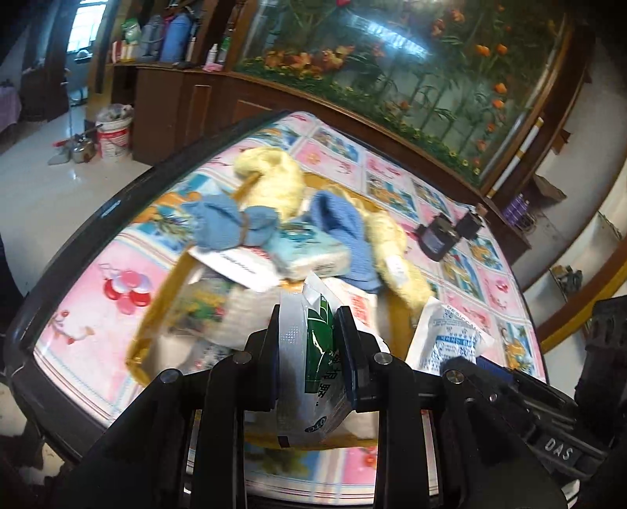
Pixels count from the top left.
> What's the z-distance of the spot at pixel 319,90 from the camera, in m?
1.120 metres
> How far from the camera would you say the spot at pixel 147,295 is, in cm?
16.1 centimetres
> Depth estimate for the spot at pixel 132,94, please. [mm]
1045 millimetres
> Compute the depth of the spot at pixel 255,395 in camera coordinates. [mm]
65 millimetres
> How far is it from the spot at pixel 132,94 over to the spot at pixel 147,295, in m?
1.833 metres
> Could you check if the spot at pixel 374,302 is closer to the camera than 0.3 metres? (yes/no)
yes
